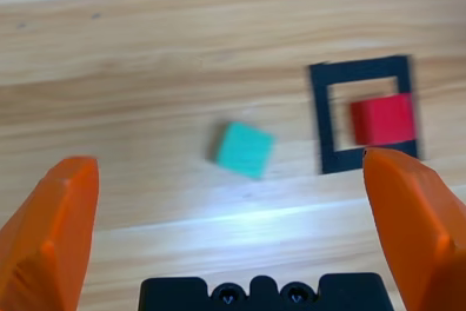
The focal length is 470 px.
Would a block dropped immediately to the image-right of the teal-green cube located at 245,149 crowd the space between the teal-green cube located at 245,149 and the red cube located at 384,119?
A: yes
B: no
A: yes
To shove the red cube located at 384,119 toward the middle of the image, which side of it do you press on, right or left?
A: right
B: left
A: right
